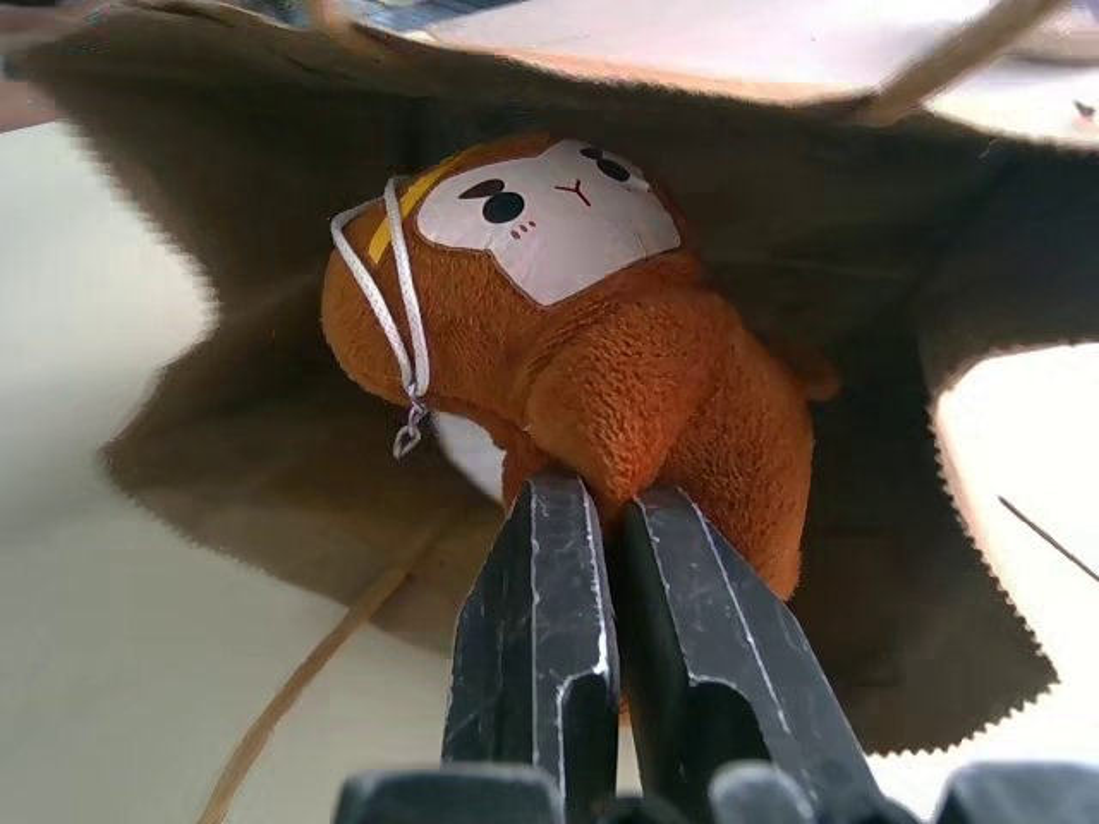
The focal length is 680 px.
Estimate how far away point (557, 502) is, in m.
0.08
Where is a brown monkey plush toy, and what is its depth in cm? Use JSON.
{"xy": [558, 321], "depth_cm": 10.6}
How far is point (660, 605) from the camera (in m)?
0.07
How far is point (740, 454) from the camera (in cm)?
10.1
